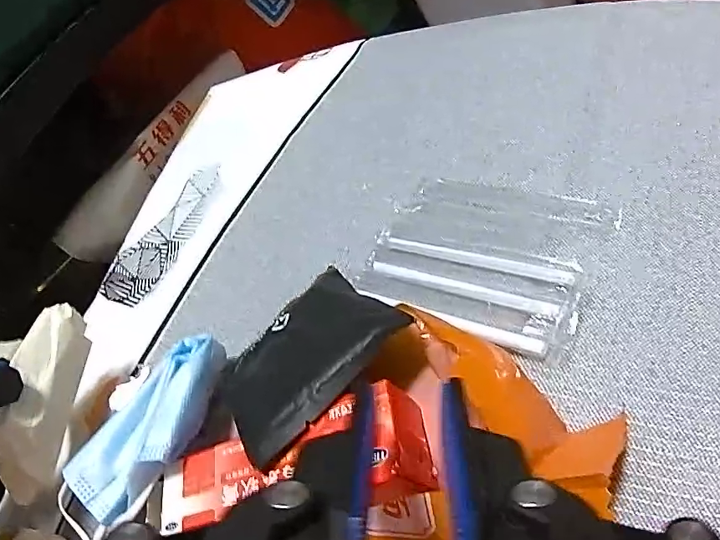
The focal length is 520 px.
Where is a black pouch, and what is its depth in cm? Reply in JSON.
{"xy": [327, 333], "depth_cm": 18.0}
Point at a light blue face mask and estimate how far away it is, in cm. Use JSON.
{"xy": [150, 432], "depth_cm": 17.7}
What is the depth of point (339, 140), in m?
0.31
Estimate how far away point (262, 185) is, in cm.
31.6
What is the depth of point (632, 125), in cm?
21.9
